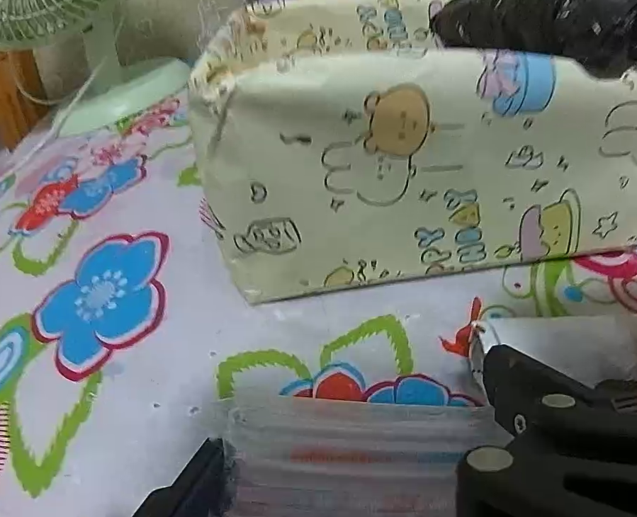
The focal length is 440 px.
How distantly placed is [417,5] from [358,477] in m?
0.255

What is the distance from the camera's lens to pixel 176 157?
30.2cm

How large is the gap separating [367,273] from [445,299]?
3.5 cm

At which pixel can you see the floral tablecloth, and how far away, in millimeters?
(62, 396), 161 millimeters

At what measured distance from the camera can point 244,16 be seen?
0.714 feet

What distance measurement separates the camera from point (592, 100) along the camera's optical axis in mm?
122

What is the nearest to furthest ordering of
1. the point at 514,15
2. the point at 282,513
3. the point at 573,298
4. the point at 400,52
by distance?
the point at 282,513 → the point at 400,52 → the point at 514,15 → the point at 573,298

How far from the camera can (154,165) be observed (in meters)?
0.299

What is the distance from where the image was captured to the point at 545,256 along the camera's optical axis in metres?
0.175

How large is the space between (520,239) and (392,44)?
0.154 meters

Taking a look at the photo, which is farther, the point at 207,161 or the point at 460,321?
the point at 460,321

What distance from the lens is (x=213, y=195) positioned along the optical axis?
141mm

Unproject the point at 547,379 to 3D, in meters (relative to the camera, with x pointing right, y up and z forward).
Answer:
(0.050, -0.026, 0.084)

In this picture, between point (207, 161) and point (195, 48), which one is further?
point (195, 48)

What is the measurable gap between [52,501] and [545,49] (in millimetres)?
245

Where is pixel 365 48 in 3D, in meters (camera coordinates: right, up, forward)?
(0.024, 0.130, 0.246)

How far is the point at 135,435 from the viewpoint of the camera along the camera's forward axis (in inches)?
5.67

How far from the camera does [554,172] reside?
0.145m
